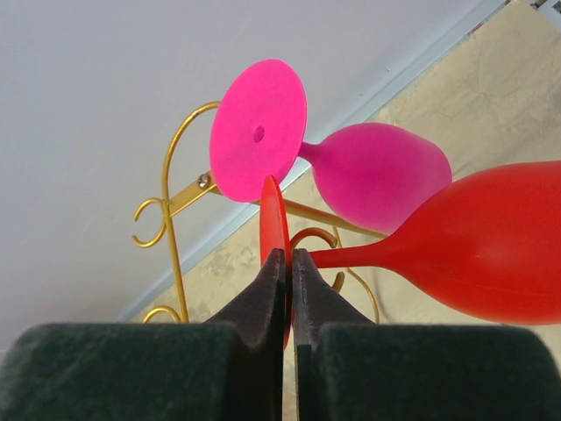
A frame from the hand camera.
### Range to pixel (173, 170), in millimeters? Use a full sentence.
Seen from the camera, pixel (173, 170) lies at a depth of 539 mm.

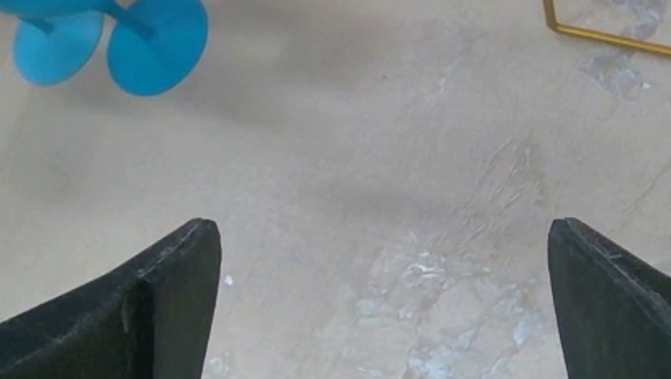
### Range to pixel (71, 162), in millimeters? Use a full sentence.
Seen from the camera, pixel (71, 162) lies at a depth of 463 mm.

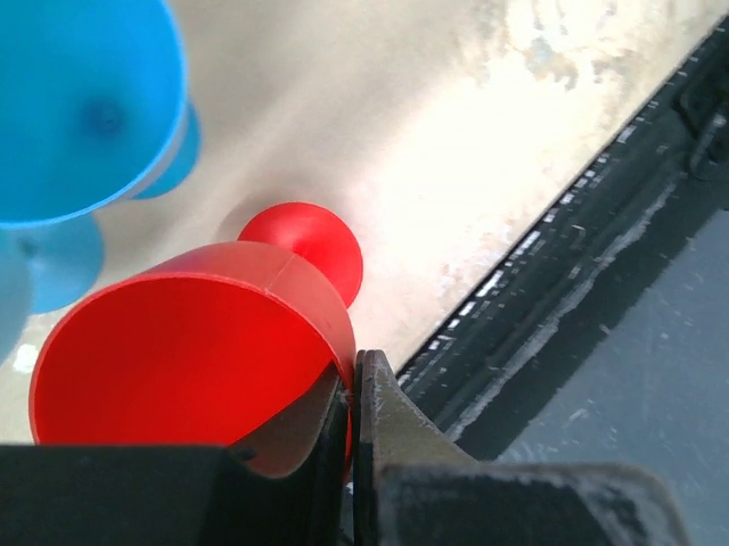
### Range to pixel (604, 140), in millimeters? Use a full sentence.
Seen from the camera, pixel (604, 140) lies at a depth of 360 mm.

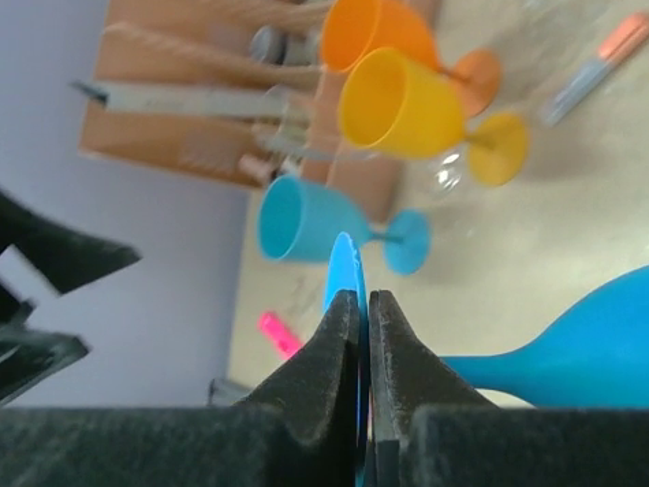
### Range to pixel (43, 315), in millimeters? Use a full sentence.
Seen from the camera, pixel (43, 315) lies at a depth of 852 mm.

